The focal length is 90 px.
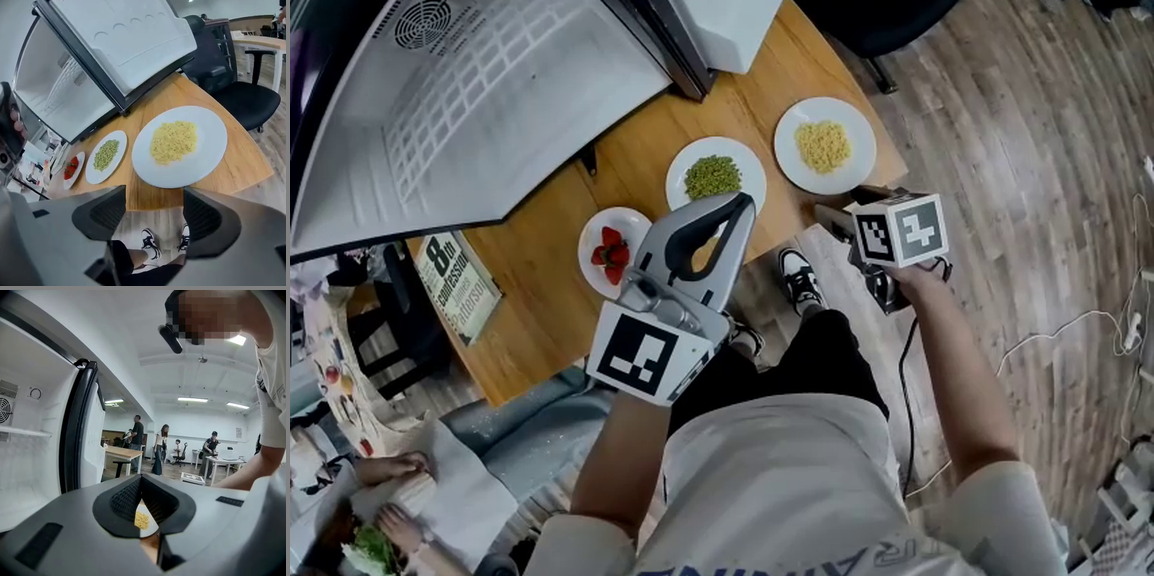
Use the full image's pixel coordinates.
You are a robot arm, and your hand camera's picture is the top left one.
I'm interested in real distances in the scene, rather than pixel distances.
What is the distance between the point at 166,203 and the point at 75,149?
1.847 ft

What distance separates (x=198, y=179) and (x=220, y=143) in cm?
5.4

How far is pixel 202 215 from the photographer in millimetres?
54

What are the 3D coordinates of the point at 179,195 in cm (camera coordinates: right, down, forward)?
(4.4, 6.4, 10.3)

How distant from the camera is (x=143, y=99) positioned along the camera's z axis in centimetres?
33.2

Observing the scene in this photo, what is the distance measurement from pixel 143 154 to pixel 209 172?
105 millimetres

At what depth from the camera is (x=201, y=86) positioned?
383 millimetres

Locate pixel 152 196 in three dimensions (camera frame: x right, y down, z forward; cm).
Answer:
(1.3, 7.5, 12.2)

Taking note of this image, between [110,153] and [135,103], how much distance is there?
0.218m

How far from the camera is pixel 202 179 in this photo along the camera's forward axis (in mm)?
96

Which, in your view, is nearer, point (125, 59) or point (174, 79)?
point (125, 59)

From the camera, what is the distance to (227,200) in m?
0.048

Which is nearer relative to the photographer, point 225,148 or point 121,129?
point 225,148

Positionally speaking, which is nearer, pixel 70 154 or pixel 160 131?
pixel 160 131

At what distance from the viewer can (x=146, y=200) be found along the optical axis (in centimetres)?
12.4

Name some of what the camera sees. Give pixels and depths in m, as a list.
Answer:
- noodle plate (210,149): 0.103 m

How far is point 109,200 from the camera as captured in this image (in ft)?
0.215

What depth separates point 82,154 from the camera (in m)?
0.344
